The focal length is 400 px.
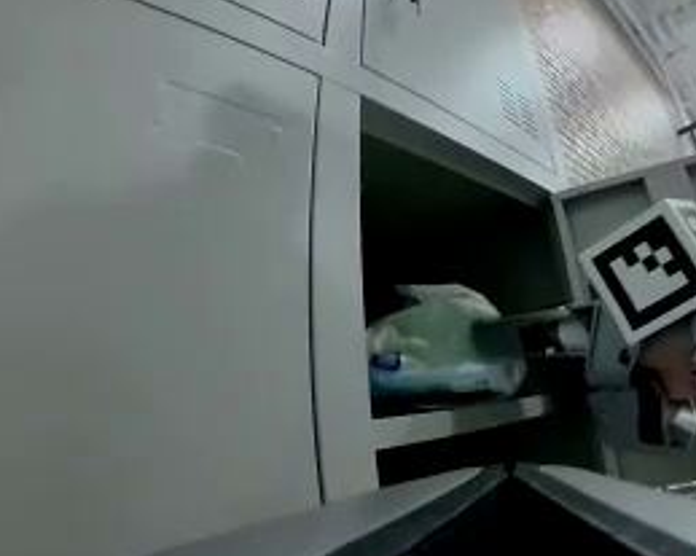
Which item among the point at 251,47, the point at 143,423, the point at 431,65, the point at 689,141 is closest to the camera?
the point at 143,423

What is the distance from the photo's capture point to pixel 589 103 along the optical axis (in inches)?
71.81

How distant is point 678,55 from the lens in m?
4.000

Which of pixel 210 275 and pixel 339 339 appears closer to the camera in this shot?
pixel 210 275

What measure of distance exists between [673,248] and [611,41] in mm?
4068

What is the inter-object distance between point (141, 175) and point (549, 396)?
14.53 inches

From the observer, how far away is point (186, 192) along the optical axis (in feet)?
0.636

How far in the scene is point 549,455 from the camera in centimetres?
35.5

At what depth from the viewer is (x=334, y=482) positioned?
0.185 meters

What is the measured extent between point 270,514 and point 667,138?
441.9 centimetres

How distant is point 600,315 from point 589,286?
172 mm

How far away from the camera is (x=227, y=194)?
0.205 metres

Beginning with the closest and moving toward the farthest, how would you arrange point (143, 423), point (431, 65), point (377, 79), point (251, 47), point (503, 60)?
point (143, 423) → point (251, 47) → point (377, 79) → point (431, 65) → point (503, 60)

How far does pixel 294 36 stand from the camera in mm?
258

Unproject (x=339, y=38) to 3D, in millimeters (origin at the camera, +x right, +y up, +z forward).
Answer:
(-15, 173, 281)

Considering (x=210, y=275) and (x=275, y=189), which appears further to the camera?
(x=275, y=189)

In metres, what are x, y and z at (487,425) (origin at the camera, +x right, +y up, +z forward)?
(0.107, -0.122, 0.303)

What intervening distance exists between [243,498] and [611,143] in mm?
2358

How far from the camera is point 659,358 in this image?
201mm

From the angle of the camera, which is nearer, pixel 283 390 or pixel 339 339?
pixel 283 390

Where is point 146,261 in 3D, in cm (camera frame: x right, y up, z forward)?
(-8.5, 0.7, 17.6)

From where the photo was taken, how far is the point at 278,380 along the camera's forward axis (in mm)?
190

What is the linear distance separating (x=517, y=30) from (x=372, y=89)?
0.367 meters
